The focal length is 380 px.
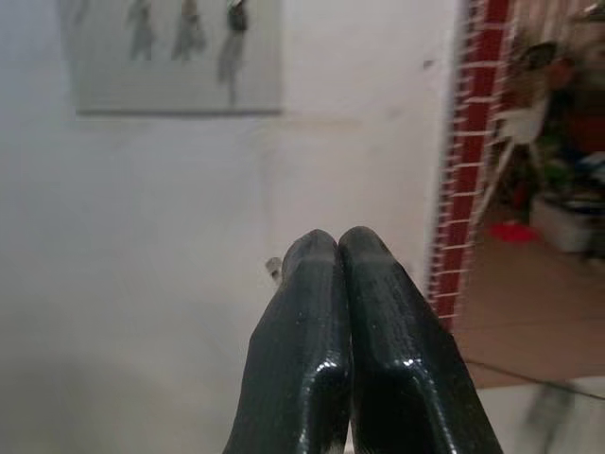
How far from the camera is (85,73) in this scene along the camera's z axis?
19.69 inches

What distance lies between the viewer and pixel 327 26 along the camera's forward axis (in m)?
0.52

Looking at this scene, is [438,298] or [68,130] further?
[438,298]

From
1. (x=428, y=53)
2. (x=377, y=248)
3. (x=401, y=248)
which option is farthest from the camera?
(x=401, y=248)

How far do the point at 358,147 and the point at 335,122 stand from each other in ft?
0.18

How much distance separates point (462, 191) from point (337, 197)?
207 mm

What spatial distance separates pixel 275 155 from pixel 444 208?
301mm

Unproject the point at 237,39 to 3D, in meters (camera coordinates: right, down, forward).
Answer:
(-0.086, -0.242, 0.502)

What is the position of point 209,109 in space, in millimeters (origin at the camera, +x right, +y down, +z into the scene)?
(-131, -159, 535)

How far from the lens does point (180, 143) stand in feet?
1.81

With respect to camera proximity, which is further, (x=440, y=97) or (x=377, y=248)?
(x=440, y=97)

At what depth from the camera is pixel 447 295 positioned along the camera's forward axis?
2.300 feet

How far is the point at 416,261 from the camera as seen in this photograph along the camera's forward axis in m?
0.69

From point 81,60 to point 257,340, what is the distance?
561 mm

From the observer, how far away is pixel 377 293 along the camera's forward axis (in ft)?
0.22

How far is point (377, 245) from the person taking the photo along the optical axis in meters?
0.08

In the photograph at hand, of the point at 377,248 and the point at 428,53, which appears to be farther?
the point at 428,53

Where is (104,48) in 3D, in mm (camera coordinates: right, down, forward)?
(-256, -224, 490)

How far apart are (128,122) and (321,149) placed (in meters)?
0.28

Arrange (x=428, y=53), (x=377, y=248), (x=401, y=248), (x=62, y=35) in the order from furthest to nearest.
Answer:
(x=401, y=248), (x=428, y=53), (x=62, y=35), (x=377, y=248)

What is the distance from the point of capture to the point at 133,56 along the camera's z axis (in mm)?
496

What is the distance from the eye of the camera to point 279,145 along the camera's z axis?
572mm

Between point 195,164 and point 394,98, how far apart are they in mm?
314
